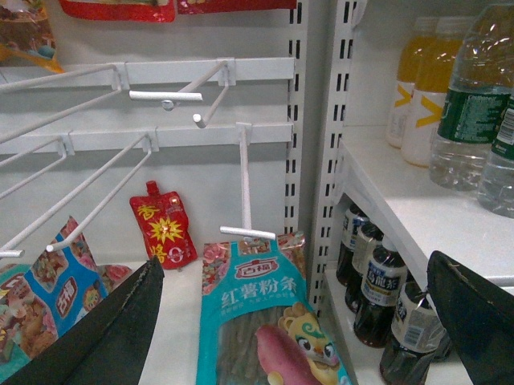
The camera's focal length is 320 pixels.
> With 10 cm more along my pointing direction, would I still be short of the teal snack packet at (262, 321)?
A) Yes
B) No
A)
